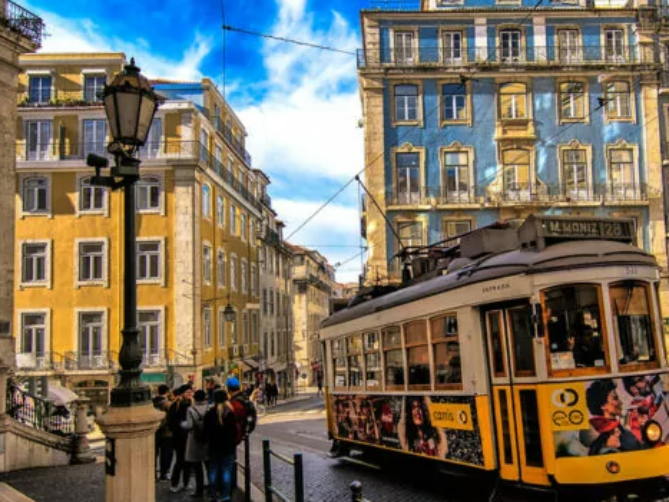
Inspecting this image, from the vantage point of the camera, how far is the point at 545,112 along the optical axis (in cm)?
3350

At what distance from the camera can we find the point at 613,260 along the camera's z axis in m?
6.86

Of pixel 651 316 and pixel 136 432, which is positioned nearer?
pixel 136 432

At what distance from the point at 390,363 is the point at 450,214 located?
23783 mm

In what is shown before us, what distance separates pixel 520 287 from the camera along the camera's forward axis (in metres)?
6.96

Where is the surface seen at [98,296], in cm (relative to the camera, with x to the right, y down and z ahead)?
(-1145, 227, 3390)

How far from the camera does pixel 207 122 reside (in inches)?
1466

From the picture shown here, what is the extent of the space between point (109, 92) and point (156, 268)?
96.4ft

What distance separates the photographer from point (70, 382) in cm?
3306

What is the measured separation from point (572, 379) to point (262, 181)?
156ft

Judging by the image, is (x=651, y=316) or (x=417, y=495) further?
(x=417, y=495)

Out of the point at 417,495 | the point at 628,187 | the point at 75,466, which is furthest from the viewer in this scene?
the point at 628,187

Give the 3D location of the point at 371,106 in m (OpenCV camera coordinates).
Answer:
(1.92, -7.12, 33.33)

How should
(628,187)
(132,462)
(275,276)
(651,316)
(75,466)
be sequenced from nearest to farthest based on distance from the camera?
(132,462) → (651,316) → (75,466) → (628,187) → (275,276)

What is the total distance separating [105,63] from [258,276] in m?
17.0

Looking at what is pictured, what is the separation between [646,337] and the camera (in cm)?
681

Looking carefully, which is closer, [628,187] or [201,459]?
[201,459]

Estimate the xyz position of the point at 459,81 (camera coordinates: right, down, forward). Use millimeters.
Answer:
(6376, -8605, 33656)

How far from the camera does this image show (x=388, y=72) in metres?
33.5

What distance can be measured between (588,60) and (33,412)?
1174 inches

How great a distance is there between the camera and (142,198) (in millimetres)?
34963

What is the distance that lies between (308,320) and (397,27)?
41207mm

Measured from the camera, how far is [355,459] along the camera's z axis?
12.1 meters
